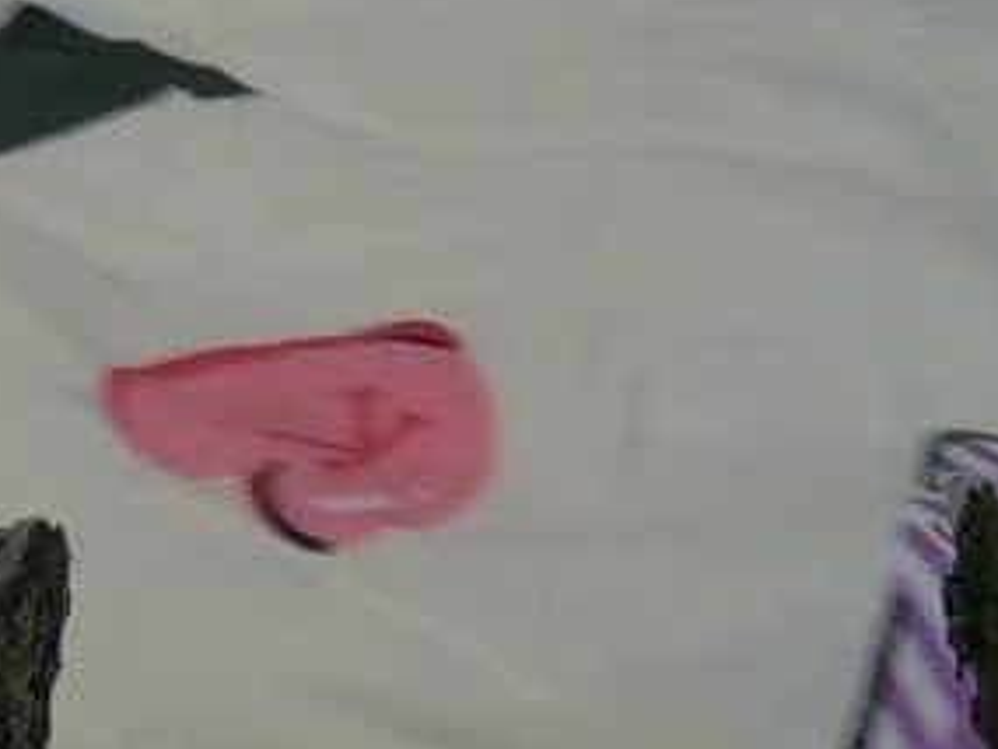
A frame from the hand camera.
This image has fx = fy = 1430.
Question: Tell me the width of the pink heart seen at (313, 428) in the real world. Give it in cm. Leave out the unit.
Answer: 6.4

